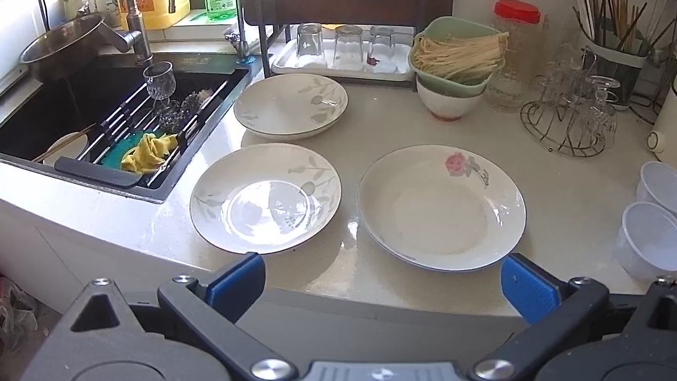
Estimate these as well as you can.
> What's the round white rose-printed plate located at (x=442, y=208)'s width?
~20.0 cm
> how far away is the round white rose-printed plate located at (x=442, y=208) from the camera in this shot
~46.9 cm
